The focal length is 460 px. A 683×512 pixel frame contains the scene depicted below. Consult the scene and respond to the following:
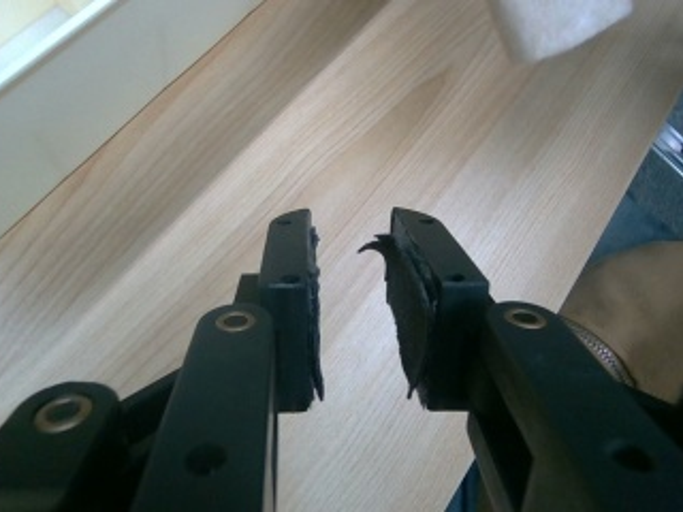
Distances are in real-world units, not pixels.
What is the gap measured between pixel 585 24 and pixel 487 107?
0.084 m

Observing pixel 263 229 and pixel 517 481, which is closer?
pixel 517 481

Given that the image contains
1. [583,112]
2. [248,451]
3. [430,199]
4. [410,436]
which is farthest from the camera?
[583,112]

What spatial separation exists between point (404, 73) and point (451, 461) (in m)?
0.191

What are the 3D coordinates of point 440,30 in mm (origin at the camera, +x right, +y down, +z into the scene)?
(54, -124, 257)

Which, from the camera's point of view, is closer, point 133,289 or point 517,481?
point 517,481

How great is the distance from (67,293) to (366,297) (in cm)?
12.4

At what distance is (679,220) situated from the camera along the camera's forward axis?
1.105 m

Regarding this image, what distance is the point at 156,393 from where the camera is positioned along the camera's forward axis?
7.1cm

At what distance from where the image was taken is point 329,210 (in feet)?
0.706

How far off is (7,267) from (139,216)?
53mm

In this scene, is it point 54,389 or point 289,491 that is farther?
point 289,491

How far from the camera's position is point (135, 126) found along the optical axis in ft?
0.650

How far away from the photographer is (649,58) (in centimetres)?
30.0

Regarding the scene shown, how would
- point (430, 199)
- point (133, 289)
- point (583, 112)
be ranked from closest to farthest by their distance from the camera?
point (133, 289)
point (430, 199)
point (583, 112)

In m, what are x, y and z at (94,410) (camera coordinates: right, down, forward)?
(-0.032, 0.020, 0.057)

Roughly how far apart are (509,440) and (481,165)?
0.193m

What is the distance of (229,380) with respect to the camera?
0.204ft

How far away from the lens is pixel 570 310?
0.902ft

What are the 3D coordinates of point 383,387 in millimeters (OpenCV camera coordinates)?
(18, 58, 204)

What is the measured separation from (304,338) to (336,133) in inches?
6.25

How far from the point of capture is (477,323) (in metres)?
0.083

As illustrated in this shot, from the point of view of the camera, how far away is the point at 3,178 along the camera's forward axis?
144 millimetres
